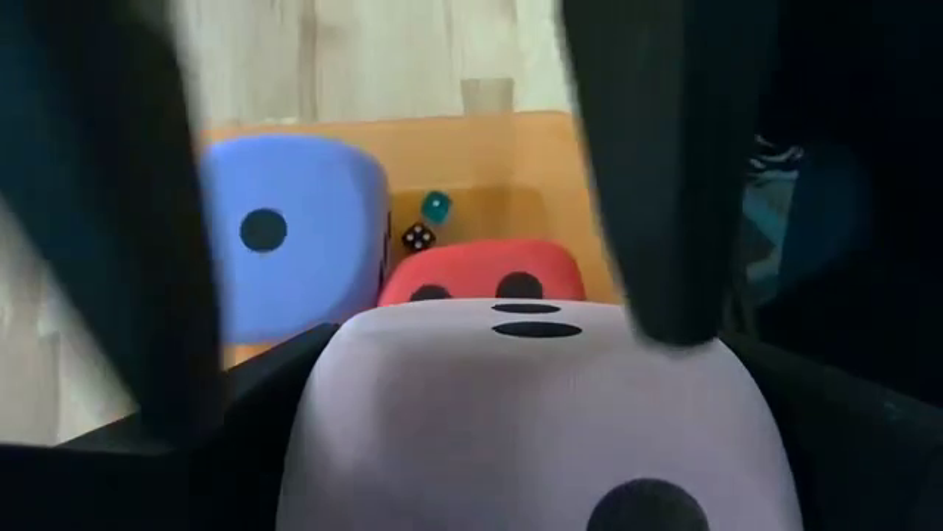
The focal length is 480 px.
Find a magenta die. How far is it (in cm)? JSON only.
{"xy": [479, 278], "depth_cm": 19.1}
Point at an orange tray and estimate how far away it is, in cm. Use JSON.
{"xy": [486, 155], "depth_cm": 29.2}
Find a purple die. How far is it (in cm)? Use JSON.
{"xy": [288, 235], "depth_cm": 18.8}
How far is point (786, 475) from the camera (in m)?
0.07
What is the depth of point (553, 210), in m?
0.29
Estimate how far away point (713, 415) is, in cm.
7.8
